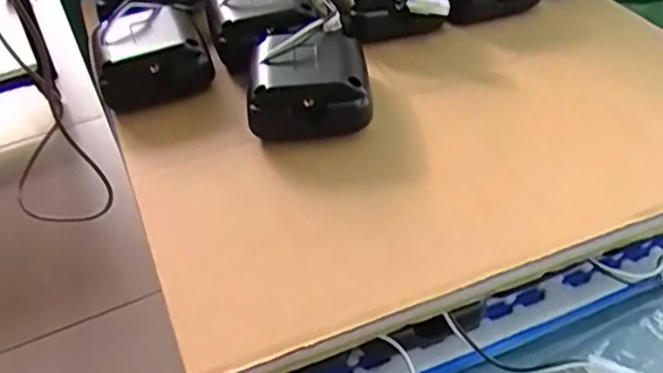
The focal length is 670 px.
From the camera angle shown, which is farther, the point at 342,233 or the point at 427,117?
the point at 427,117

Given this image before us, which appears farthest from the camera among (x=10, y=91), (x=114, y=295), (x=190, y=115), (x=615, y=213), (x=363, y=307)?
(x=10, y=91)

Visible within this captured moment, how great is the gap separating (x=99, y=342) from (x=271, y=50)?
1.13m

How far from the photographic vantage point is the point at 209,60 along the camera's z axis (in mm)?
382

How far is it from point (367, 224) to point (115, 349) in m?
1.18

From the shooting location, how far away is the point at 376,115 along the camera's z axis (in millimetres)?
359

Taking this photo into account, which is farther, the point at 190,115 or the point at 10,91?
the point at 10,91

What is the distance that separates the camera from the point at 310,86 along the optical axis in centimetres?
34.3

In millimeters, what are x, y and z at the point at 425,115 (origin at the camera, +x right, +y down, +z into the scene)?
(51, -38, 363)

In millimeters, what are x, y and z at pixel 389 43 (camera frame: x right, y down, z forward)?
(36, -89, 415)

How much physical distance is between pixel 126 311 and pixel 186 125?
100.0 centimetres

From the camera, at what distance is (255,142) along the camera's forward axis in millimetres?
355

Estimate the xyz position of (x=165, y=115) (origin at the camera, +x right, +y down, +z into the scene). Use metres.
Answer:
(-0.097, -0.042, 0.394)

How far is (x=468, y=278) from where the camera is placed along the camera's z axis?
0.920ft

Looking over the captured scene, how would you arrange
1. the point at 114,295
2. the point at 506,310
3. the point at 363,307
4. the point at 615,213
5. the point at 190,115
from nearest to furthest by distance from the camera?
the point at 363,307 < the point at 615,213 < the point at 506,310 < the point at 190,115 < the point at 114,295

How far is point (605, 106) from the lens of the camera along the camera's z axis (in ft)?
1.22

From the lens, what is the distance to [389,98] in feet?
1.23

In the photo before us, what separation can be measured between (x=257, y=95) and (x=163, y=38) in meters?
0.07

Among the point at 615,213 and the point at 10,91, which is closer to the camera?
the point at 615,213

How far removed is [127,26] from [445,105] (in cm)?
19.2

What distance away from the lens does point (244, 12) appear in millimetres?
403

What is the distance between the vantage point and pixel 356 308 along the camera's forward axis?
271 millimetres

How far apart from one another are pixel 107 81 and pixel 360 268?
0.587ft
